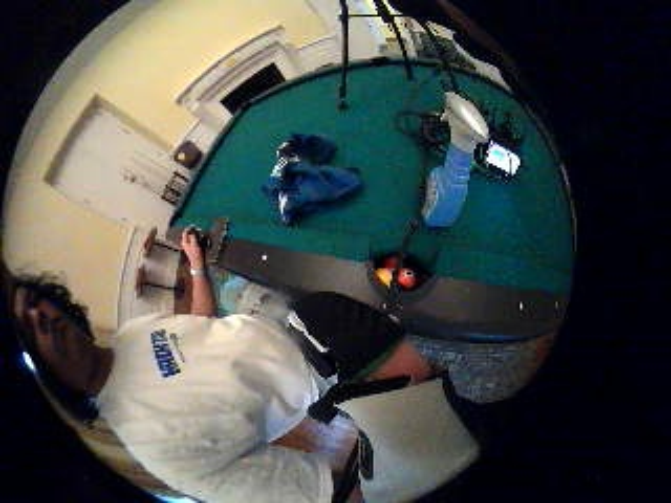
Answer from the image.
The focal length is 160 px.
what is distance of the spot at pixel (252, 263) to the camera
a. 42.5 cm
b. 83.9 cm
a. 42.5 cm

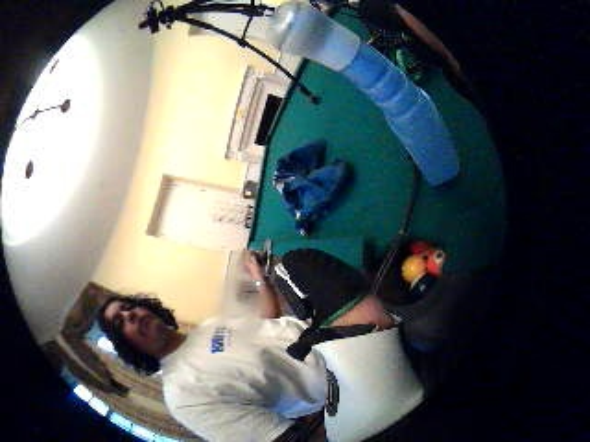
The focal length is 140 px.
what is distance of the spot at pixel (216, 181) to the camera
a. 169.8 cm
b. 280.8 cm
b. 280.8 cm

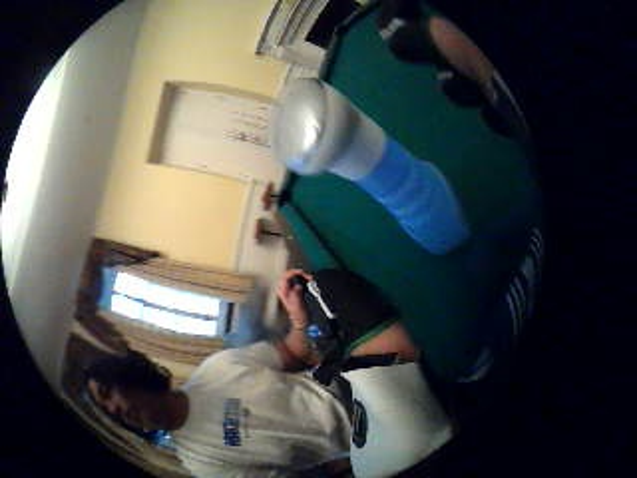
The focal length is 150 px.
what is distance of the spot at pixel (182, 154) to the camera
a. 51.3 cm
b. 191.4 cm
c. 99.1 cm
b. 191.4 cm

